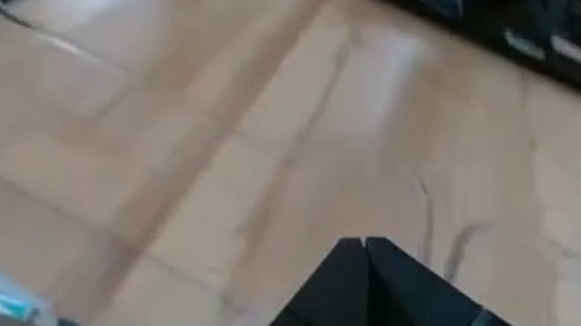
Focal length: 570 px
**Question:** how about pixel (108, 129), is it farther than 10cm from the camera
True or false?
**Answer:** True

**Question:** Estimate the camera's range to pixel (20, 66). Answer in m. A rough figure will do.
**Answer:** About 0.36m

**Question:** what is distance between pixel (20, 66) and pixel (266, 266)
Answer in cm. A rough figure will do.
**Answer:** About 20cm

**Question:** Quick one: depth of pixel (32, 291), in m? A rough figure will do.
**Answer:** About 0.24m

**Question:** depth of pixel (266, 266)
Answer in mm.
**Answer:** About 297mm

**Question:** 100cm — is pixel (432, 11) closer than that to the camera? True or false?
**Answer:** True

